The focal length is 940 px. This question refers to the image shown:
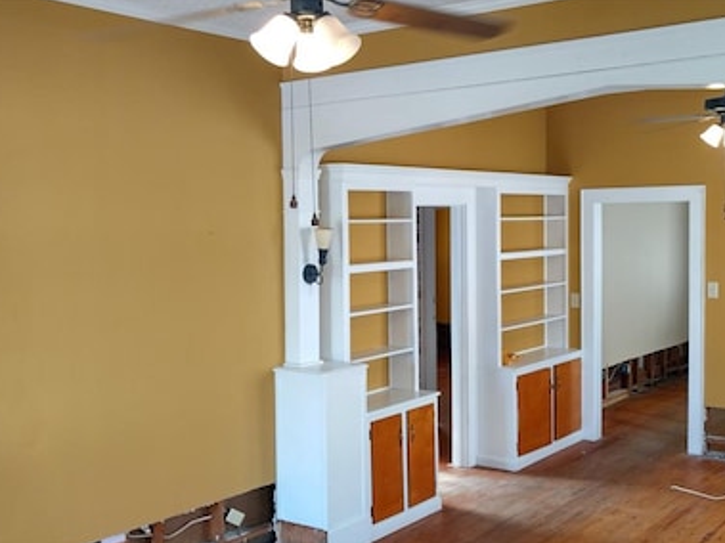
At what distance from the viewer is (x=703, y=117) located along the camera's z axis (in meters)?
4.84

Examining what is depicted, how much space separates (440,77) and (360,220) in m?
1.38

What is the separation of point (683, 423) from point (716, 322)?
139 centimetres

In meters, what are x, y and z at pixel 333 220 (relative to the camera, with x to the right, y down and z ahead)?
(-0.16, -0.28, 5.19)

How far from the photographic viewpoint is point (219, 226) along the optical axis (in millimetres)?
4728

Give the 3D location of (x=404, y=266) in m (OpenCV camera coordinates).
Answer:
(0.26, -0.03, 5.64)

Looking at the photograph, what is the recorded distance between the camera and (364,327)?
5.69m

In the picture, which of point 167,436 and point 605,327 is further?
point 605,327

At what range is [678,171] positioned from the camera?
6.59 metres

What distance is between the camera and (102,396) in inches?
168

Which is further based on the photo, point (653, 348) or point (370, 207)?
point (653, 348)

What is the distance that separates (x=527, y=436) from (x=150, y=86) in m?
3.60

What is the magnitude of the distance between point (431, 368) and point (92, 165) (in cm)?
404

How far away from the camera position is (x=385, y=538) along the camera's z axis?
5.13 meters

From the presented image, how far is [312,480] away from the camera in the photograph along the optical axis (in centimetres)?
487

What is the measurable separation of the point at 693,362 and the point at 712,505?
136 cm

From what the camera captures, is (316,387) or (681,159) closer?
(316,387)

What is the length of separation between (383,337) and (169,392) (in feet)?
5.49

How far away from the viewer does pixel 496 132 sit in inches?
263

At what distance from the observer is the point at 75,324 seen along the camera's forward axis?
4.16 m

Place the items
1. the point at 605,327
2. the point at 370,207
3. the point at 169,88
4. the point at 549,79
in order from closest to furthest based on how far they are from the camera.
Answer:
1. the point at 549,79
2. the point at 169,88
3. the point at 370,207
4. the point at 605,327

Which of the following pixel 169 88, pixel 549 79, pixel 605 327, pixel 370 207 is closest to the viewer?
pixel 549 79

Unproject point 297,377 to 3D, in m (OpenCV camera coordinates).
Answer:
(-0.33, 0.55, 4.90)
